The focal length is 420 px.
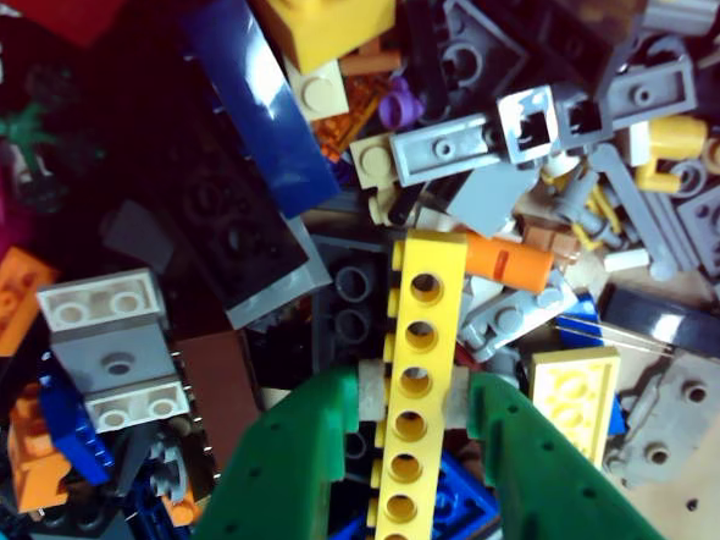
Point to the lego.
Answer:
(413, 398)

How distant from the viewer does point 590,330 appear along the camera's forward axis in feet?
0.439

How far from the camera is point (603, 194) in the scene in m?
0.118

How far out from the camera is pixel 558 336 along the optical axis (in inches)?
5.33

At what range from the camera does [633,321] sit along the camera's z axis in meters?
0.134

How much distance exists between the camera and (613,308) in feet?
0.437

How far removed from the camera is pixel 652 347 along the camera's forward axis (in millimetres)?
138

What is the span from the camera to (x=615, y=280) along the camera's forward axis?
0.133 metres
